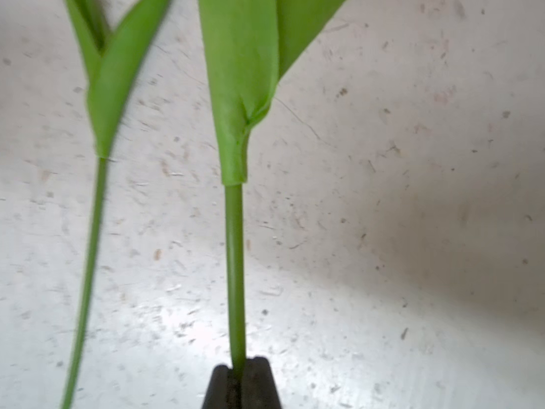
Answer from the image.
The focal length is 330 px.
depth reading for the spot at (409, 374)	0.170 metres
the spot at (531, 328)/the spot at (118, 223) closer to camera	the spot at (531, 328)
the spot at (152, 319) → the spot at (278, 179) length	0.107 metres
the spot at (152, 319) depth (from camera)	0.191 metres
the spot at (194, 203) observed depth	0.187 metres
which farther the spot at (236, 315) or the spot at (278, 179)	the spot at (278, 179)
